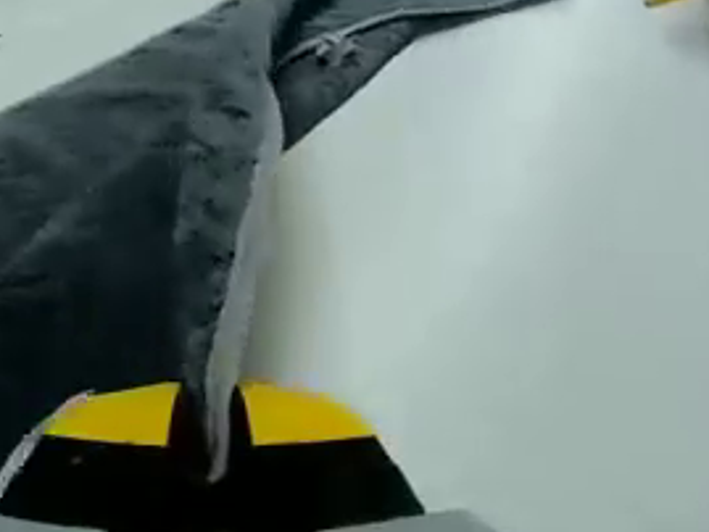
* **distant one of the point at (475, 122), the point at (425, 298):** point at (475, 122)
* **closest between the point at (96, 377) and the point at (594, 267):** point at (96, 377)
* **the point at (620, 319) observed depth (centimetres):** 21
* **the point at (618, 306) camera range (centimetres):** 21
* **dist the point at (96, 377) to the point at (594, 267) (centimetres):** 20
